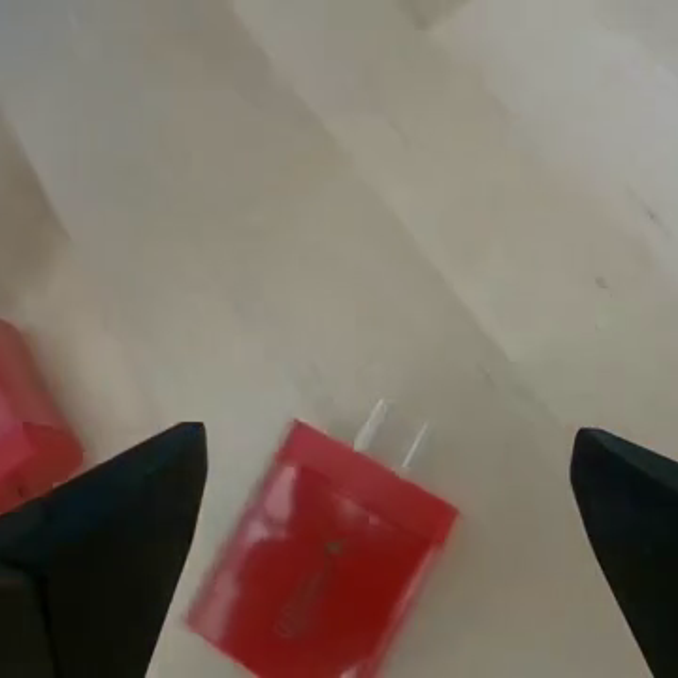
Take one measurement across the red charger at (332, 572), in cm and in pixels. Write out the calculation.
True size ≈ 4.4 cm
Edge pixels: (239, 520), (406, 614)
Size in the image = √((406 − 239)² + (614 − 520)²) = 192 px
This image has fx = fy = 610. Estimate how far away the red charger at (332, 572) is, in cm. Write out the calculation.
Distance = focal length × true size ÷ size in the image = 610 × 4.4 ÷ 192 = 14.0 cm
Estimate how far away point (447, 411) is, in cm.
16.8
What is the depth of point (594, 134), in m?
0.182
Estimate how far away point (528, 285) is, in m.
0.173
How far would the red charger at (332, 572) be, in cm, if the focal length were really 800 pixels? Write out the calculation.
Distance = focal length × true size ÷ size in the image = 800 × 4.4 ÷ 192 = 18.3 cm
